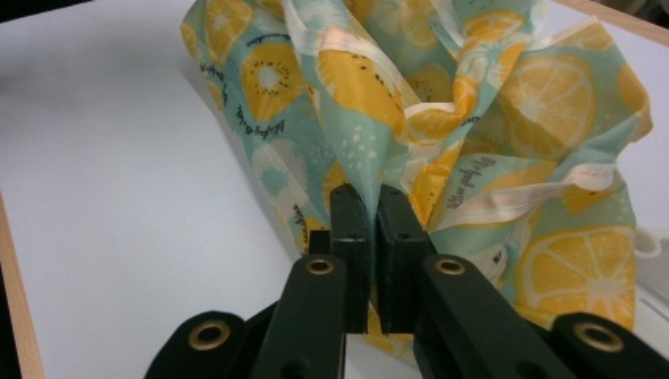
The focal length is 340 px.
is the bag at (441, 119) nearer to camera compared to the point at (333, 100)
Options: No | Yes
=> No
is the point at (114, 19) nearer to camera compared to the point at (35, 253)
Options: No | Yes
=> No
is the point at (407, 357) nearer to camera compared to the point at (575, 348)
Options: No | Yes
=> No
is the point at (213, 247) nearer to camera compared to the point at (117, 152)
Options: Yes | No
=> Yes
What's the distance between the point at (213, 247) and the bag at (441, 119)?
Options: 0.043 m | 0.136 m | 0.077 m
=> 0.136 m
